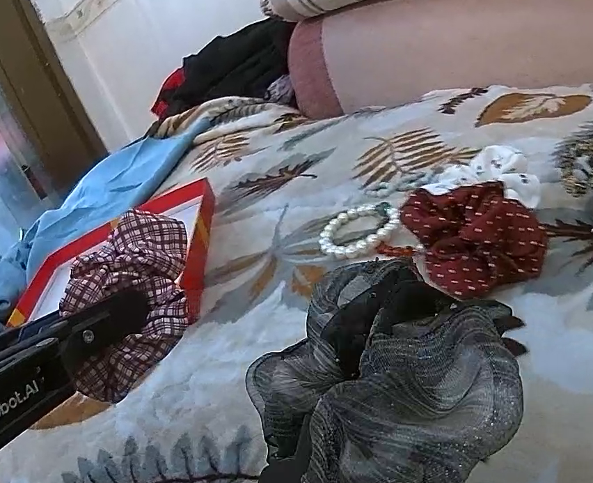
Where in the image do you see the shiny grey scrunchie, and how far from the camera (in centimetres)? (390, 415), 7.8 cm
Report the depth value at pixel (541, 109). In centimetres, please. about 42.6 cm
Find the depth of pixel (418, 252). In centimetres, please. about 28.8 cm
